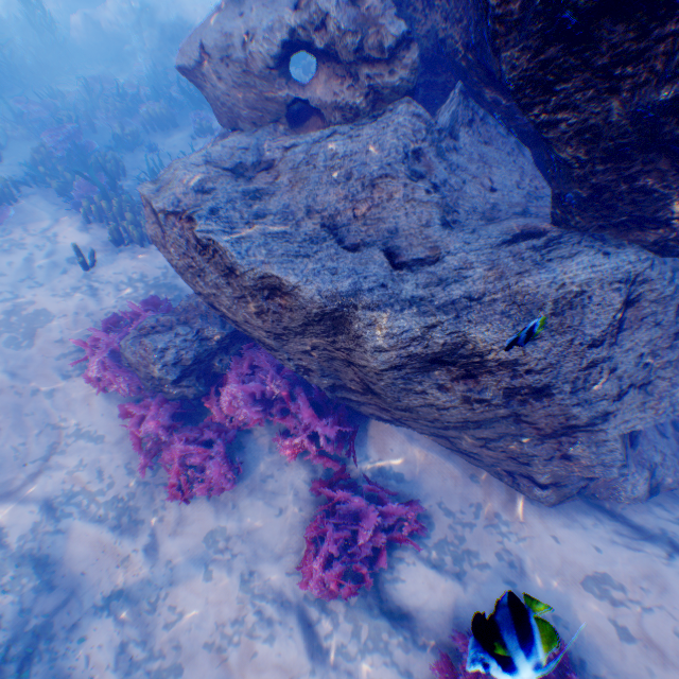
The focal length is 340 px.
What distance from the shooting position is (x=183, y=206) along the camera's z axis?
14.5 feet

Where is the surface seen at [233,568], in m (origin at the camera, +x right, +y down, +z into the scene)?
(-1.58, 3.43, 5.09)

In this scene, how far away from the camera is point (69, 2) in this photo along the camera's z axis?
20.2 meters

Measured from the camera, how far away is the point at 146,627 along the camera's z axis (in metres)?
4.74

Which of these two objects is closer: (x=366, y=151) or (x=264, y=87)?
(x=366, y=151)

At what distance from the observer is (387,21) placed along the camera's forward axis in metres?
4.02

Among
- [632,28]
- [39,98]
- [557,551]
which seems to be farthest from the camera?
[39,98]

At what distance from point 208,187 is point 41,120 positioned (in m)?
13.4

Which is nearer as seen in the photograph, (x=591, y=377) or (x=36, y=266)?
(x=591, y=377)

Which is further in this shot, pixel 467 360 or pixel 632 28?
pixel 467 360

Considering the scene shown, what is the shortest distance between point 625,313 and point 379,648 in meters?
5.13

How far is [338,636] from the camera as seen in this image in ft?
15.1

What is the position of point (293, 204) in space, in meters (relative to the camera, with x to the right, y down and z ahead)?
(-0.59, -1.73, 4.34)

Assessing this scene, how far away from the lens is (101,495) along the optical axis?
565 cm

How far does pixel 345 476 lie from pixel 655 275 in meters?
4.85

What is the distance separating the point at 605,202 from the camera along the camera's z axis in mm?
3285

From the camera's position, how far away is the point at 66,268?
816cm

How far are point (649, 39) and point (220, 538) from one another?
6985 millimetres

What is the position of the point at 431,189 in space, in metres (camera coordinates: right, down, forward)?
(1.16, -1.89, 4.28)

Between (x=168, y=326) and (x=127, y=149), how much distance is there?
369 inches

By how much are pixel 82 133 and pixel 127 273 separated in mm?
6278

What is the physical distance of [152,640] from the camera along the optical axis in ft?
15.3

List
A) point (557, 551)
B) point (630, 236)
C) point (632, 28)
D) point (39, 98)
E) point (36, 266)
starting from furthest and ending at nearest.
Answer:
1. point (39, 98)
2. point (36, 266)
3. point (557, 551)
4. point (630, 236)
5. point (632, 28)
